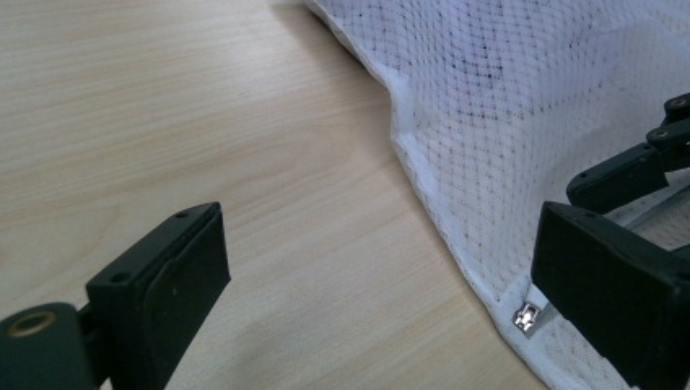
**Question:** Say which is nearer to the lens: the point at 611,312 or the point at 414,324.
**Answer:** the point at 611,312

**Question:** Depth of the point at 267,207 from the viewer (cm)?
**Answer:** ~17.7 cm

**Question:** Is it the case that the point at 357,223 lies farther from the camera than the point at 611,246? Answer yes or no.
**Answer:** yes

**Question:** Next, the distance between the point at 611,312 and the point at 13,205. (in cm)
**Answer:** ~22.3 cm

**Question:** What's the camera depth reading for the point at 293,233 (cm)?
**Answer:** ~17.2 cm

